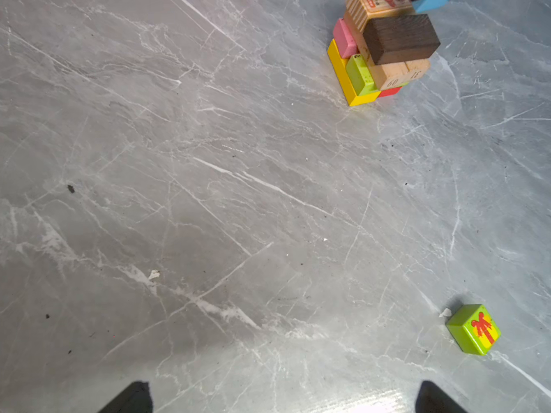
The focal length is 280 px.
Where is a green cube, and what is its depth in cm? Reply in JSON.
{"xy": [472, 327], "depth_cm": 23.0}
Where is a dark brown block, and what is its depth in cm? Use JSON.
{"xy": [401, 38], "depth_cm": 22.6}
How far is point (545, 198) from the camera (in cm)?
31.0
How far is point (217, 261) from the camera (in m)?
0.213
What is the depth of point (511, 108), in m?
0.329
